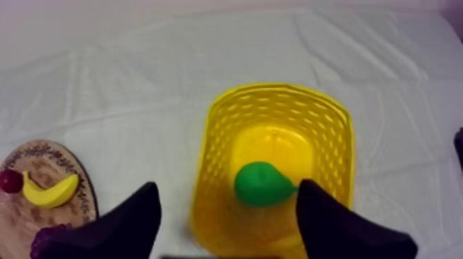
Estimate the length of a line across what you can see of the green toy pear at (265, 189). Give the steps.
Actual size ~ 7.2 cm
Edges: (241, 168), (280, 203)
Apparent size = sqrt((280 - 241)**2 + (203 - 168)**2) = 52 px
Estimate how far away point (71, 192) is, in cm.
35.3
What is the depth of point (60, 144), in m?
0.400
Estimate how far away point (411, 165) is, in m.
0.384
